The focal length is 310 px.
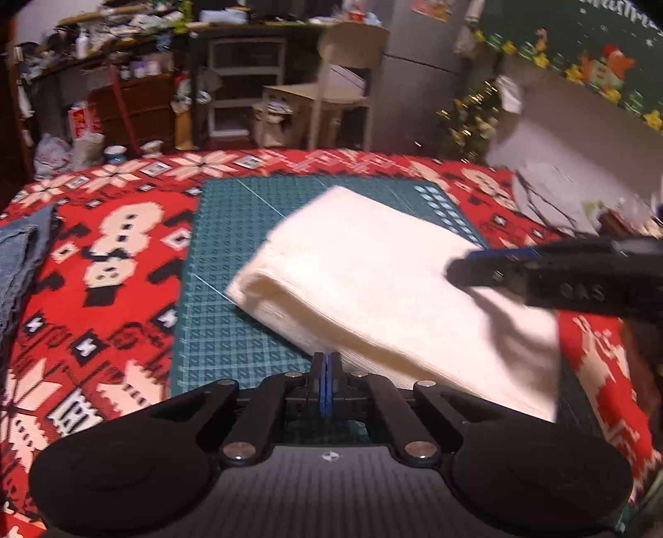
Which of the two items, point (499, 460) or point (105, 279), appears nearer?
point (499, 460)

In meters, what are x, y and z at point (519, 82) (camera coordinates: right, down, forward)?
(0.905, -0.990, 1.020)

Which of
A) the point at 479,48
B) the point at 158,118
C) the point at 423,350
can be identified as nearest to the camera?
the point at 423,350

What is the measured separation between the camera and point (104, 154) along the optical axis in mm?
1348

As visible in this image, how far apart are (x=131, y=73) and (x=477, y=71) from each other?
1.958 metres

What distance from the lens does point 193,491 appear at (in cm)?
4.4

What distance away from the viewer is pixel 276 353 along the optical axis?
0.189 meters

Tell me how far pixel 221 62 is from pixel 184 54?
280 mm

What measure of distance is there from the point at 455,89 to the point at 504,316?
1861 mm

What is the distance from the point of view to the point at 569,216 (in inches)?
14.54

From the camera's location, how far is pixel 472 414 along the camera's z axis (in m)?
0.079

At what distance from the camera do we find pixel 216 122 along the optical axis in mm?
1678

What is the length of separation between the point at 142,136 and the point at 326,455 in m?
1.981

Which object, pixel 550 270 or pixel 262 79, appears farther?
pixel 262 79

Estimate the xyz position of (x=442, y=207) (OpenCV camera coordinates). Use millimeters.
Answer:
(137, -100, 354)

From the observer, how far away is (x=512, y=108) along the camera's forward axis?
1116 millimetres

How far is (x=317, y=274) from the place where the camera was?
0.173 meters

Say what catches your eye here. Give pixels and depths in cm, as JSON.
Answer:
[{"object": "green cutting mat", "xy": [224, 257], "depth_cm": 24.3}, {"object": "folded white cloth", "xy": [373, 290], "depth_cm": 17.3}]
